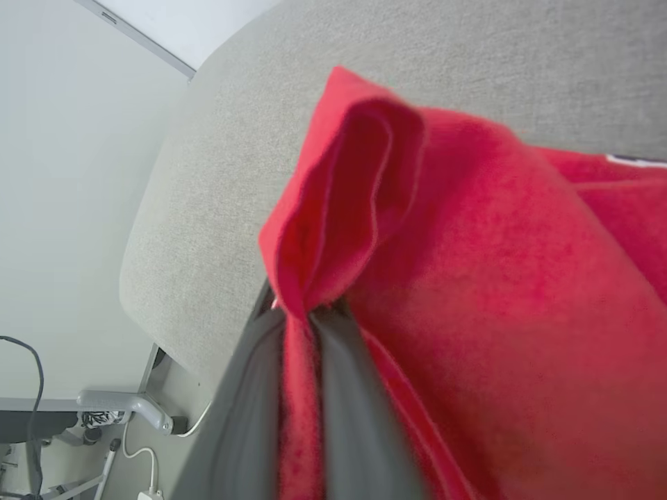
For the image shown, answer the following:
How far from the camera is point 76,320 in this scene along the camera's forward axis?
0.858 m

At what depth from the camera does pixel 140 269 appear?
18.95 inches

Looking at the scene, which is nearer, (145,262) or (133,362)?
(145,262)

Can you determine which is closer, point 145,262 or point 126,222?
point 145,262

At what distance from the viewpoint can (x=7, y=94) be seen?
2.246ft

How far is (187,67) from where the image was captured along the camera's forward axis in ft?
3.267

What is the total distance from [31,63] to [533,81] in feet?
3.416

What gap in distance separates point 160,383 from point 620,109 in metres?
1.163

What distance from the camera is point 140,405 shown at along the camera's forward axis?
930 millimetres

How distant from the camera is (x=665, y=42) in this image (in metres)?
0.149

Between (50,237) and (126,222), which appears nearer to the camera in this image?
(50,237)

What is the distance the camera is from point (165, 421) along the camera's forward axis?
874 millimetres

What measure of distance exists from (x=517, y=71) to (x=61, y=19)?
1.058m

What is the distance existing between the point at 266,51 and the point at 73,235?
0.767 metres

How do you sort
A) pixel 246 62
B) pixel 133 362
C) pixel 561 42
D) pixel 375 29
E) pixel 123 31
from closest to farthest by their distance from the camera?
pixel 561 42, pixel 375 29, pixel 246 62, pixel 123 31, pixel 133 362

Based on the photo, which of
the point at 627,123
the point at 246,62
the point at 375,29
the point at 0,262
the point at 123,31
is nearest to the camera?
the point at 627,123

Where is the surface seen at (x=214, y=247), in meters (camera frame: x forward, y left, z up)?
(0.338, 0.122, 0.003)

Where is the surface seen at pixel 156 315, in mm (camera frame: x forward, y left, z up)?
(406, 222, -83)

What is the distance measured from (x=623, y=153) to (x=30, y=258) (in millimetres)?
1076

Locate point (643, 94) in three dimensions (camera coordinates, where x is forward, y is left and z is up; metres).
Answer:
(0.149, -0.130, 0.065)

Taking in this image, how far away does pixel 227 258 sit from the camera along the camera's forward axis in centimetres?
31.7

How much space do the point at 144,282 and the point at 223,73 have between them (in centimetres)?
33.3

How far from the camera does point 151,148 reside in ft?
3.116
